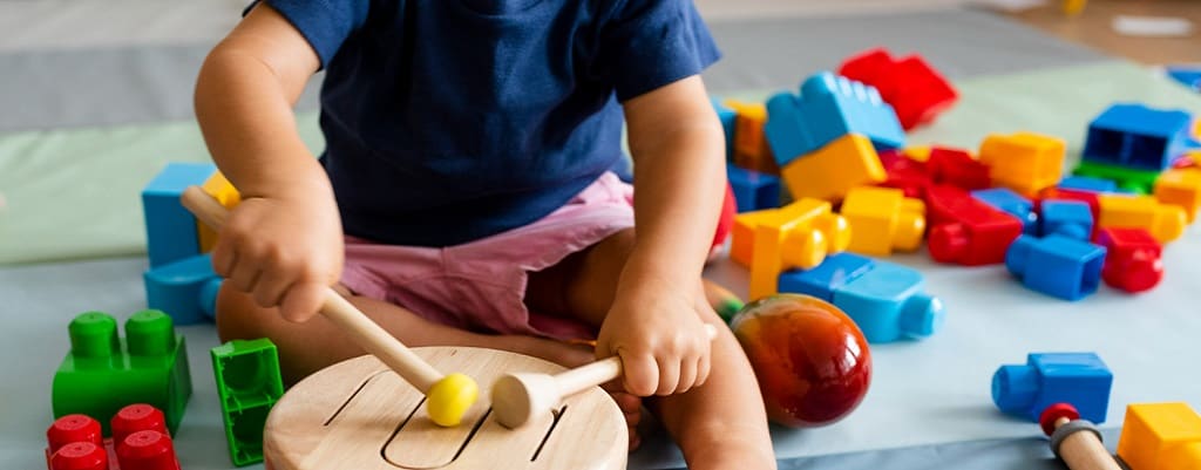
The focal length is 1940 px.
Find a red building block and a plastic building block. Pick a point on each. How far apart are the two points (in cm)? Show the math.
Red building block: pixel (903, 84), depth: about 138.3 cm
Plastic building block: pixel (872, 295), depth: about 102.4 cm
Offset across the image: about 15.7 cm
Depth offset = 138.3 - 102.4 = 35.9 cm
Total distance = sqrt(offset across the image^2 + depth offset^2) = sqrt(15.7^2 + 35.9^2) = 39.2 cm
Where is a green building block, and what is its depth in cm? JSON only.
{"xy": [122, 368], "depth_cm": 92.1}
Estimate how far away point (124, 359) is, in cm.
93.2
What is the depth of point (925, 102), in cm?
137.7
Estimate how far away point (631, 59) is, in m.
0.954
